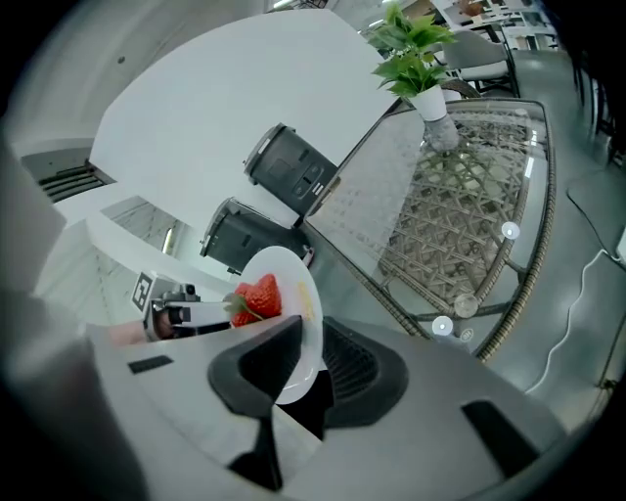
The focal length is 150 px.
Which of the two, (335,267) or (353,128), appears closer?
(335,267)

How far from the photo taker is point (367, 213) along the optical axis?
359mm

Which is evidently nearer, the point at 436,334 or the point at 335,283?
the point at 436,334

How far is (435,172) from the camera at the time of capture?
0.247m

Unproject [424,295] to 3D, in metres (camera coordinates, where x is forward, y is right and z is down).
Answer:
(0.181, 0.165, 0.069)

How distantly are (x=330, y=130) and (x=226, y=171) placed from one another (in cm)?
128.3

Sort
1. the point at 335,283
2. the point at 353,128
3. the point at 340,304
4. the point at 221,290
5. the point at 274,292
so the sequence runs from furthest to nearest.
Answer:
the point at 353,128
the point at 221,290
the point at 335,283
the point at 340,304
the point at 274,292

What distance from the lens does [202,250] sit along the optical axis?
1.166 meters

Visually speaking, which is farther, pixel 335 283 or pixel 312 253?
pixel 312 253

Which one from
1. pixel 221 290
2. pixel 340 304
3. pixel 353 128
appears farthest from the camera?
pixel 353 128

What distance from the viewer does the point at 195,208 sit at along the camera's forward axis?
1542mm

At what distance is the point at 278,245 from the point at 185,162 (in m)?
1.479

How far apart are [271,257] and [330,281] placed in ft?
3.716

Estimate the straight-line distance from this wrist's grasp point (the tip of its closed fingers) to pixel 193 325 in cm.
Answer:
14.9

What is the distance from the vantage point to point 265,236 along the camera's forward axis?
4.483 feet

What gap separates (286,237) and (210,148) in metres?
1.321

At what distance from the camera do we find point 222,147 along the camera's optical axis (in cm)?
128.3

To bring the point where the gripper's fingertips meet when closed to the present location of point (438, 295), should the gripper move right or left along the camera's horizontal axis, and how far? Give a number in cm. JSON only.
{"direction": "right", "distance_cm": 18.4}

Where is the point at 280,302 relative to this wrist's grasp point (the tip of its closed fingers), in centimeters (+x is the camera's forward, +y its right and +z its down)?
(3.1, -2.5, 0.1)

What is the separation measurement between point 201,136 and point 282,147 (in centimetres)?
105.3

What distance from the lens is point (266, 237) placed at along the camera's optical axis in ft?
4.492

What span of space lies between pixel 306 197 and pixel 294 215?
2.068ft

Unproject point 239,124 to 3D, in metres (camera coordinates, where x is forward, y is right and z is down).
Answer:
(1.209, -0.780, -1.311)

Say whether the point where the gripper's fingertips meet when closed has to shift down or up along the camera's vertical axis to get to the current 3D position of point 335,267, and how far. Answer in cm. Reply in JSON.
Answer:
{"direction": "down", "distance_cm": 11.8}

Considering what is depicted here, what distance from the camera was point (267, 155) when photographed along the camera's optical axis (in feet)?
3.447

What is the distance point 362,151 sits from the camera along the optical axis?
0.517m

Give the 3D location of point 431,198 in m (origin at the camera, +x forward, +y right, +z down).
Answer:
(0.238, 0.236, -0.098)
